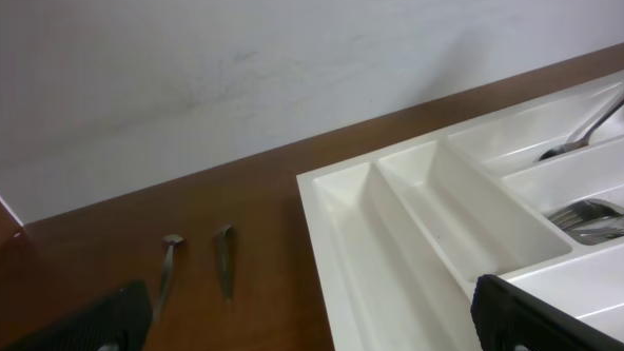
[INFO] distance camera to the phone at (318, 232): not visible
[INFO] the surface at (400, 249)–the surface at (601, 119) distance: 30.4 cm
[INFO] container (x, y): (440, 207)
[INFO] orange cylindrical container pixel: not in view
